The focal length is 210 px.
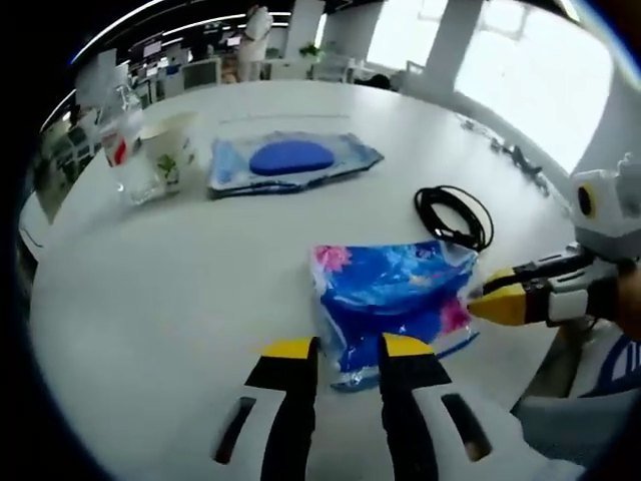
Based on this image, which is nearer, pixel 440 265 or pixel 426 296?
pixel 426 296

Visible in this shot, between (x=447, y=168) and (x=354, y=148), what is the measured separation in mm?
200

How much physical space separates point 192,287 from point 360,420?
155 mm

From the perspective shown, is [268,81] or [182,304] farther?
[268,81]

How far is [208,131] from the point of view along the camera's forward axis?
0.980ft

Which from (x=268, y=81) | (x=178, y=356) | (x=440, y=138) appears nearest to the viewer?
(x=178, y=356)

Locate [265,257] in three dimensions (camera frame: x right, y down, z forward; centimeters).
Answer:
(-6.1, 0.9, 16.6)

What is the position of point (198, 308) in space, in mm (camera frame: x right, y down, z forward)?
(-105, 46, 127)

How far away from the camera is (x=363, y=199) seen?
0.235 m

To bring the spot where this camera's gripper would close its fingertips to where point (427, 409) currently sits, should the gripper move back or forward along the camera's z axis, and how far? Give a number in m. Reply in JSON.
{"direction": "back", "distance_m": 0.074}

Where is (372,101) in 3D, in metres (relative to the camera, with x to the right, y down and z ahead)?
(0.107, -0.498, 0.604)

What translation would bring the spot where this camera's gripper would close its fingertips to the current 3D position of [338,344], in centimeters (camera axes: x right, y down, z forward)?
(0.1, 1.3, 0.4)

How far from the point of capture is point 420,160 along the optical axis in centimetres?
34.2

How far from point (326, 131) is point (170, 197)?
0.917 ft

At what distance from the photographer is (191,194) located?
0.194m

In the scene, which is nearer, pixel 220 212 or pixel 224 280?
pixel 224 280

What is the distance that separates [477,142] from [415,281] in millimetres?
800

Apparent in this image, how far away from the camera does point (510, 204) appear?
345 mm

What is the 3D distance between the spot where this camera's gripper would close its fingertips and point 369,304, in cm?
2.6

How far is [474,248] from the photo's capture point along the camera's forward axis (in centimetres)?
21.4

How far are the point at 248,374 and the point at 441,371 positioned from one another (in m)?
0.112

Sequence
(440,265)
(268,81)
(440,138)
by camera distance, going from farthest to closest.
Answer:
(268,81) → (440,138) → (440,265)

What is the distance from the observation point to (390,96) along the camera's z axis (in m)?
0.777

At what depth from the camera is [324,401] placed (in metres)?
0.108

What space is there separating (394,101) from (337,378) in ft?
3.027

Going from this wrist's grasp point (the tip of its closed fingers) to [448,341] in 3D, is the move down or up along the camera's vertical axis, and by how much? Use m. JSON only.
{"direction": "down", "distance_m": 0.025}

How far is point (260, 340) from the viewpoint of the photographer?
0.125 m
